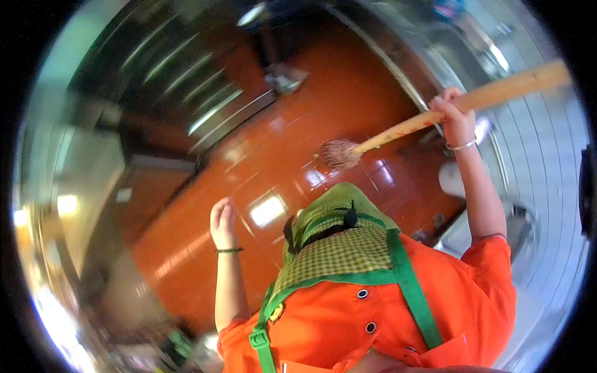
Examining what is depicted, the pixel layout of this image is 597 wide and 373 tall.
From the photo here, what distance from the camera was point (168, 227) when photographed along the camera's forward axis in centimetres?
125.5

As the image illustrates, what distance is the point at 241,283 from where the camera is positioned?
1.211 feet

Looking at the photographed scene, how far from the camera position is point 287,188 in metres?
1.676

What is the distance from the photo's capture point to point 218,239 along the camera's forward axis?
1.207 ft

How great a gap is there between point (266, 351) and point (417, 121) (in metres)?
0.443

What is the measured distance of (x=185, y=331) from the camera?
4.281 ft

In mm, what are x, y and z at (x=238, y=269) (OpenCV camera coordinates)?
(-143, 167, 373)

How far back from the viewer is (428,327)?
0.121 m

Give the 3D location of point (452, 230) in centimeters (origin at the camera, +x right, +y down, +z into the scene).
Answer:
(109.1, 27.9, 106.8)

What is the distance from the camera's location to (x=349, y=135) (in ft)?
5.875

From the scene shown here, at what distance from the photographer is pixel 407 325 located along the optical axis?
12.7cm

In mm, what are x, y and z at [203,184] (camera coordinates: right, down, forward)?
(-743, -60, 1271)

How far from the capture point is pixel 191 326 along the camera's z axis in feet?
4.178

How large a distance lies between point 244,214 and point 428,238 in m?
1.455
